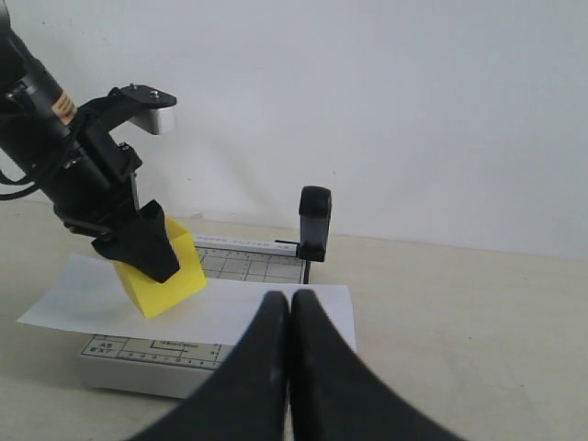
The point at (120, 222) lies at roughly 33.6 cm from the camera.
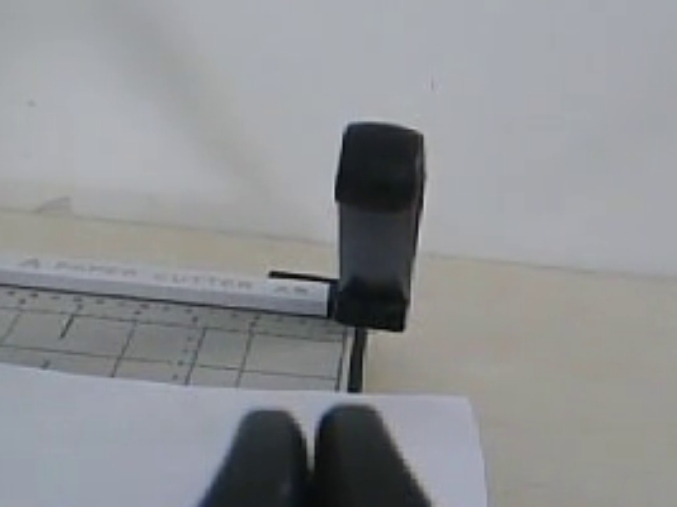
The point at (594, 13) lies at roughly 62.9 cm from the camera.
